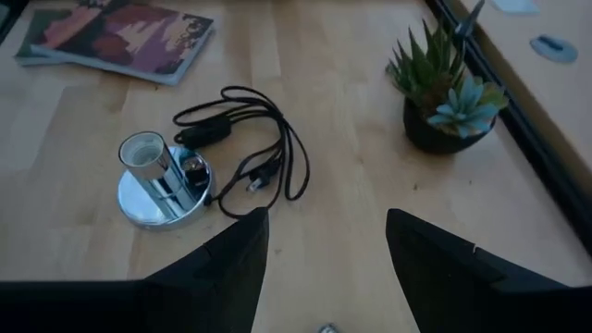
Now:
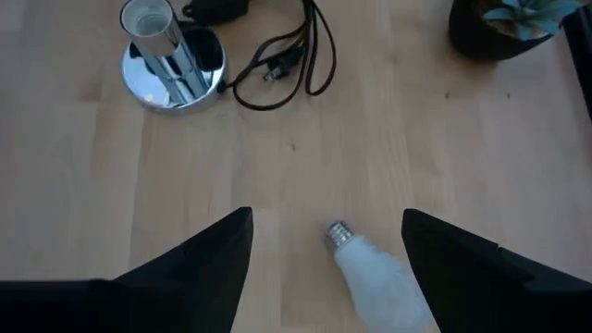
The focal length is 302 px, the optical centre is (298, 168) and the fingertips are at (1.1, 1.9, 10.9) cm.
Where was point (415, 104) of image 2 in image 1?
[387, 198]
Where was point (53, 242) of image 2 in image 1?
out of view
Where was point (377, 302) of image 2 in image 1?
out of view
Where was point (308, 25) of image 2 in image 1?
[283, 140]
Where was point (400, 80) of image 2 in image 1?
[370, 178]
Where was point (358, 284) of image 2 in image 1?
out of view
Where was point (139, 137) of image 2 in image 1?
[128, 255]
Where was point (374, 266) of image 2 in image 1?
out of view
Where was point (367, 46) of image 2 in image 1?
[336, 152]
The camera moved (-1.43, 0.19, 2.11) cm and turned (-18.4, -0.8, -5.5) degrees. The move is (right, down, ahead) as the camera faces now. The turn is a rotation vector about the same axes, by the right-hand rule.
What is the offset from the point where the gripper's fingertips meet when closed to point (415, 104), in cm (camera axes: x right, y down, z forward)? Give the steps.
Same point in image 1: (387, 198)
Lens distortion: small
With the camera's turn undone = (387, 198) rotated by (18.4, 0.8, 5.5) degrees = (394, 109)
Parallax in x = 394 - 415 = -21 px
Pixels from centre = 394 - 298 = 96 px
Depth = (focal length × move right - pixels from centre × move ahead) / parallax = (302 × (-1.43) - 96 × 2.11) / (-21) = (-431.86 - 202.56) / (-21) = -634.42 / (-21) = 30.2 cm
Right of the camera = (x - centre x) × depth / focal length = (415 - 298) × 30.2 / 302 = 11.7 cm
Down from the camera = (y - centre y) × depth / focal length = (104 - 168) × 30.2 / 302 = -6.4 cm
Offset = (right, down, depth) - fingertips = (11.7, -6.4, 30.2) - (1.1, 1.9, 10.9) = (10.6, -8.3, 19.3) cm
Would the fingertips close on that exact spot? no
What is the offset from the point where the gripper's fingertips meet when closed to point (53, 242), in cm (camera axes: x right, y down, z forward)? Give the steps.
Same point in image 1: out of view, so can't triangulate
Depth by eye ≈ 25.2 cm
Right of the camera ≈ -20.8 cm
Down from the camera ≈ 6.3 cm
Offset = (right, down, depth) - fingertips = (-20.8, 6.3, 25.2) - (1.1, 1.9, 10.9) = (-21.9, 4.4, 14.3) cm
Would the fingertips close on that exact spot? no
